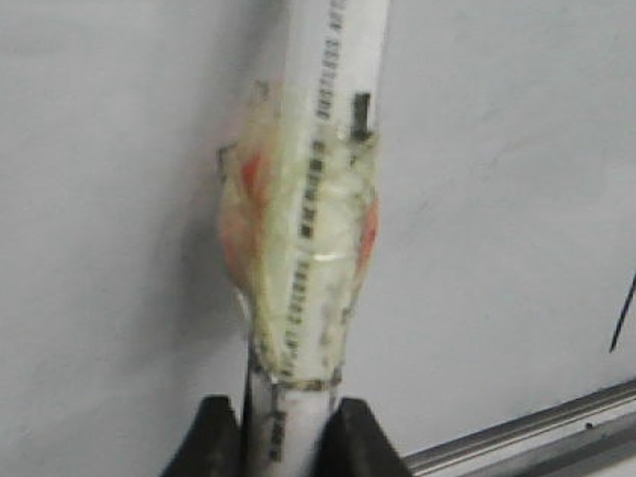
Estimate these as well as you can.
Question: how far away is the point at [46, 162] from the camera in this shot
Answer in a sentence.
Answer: The distance from the camera to the point at [46, 162] is 114 millimeters.

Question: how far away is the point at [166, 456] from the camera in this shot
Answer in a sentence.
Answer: The distance from the camera to the point at [166, 456] is 156 millimeters.

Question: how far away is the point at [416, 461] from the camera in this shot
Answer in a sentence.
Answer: The distance from the camera to the point at [416, 461] is 203 millimeters.

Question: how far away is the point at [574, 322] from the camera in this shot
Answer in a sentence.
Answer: The distance from the camera to the point at [574, 322] is 210 millimeters.

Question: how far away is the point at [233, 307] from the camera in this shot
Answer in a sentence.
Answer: The distance from the camera to the point at [233, 307] is 146 millimeters.

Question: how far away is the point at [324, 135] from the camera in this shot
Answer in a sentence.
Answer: The distance from the camera to the point at [324, 135] is 102 millimeters.

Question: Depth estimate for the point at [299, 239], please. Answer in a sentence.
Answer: The z-distance from the camera to the point at [299, 239] is 105 millimeters.

